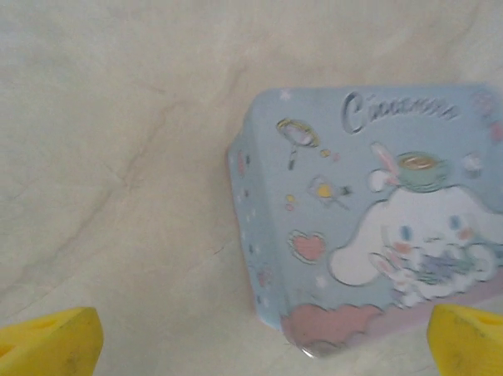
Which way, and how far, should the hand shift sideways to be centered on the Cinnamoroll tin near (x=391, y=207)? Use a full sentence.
Seen from the wrist camera, the Cinnamoroll tin near (x=391, y=207) is offset from the fingertips by 6.7 cm to the right.
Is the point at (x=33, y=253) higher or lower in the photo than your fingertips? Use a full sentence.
In the photo, the point at (x=33, y=253) appears higher than the fingertips.
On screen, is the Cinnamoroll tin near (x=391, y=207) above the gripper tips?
Yes.
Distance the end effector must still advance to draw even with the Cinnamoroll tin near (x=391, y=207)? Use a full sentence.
Along where the gripper points, the separation between its tips and the Cinnamoroll tin near (x=391, y=207) is 8.2 cm.
